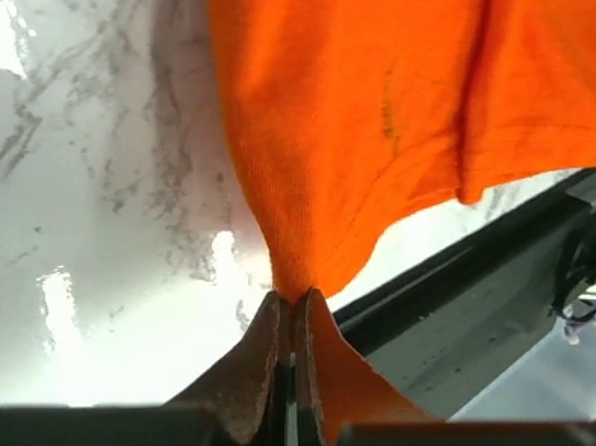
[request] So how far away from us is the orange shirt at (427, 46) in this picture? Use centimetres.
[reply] It's about 18.4 centimetres away.
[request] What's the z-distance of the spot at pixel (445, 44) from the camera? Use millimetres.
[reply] Roughly 189 millimetres from the viewpoint.
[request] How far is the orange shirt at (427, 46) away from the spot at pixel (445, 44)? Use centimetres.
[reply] Looks like 0.9 centimetres.
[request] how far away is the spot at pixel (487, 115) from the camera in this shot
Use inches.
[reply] Roughly 8.1 inches.
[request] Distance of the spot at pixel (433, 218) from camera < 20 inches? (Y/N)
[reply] Y
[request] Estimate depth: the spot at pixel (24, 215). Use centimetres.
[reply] 12.3 centimetres from the camera.
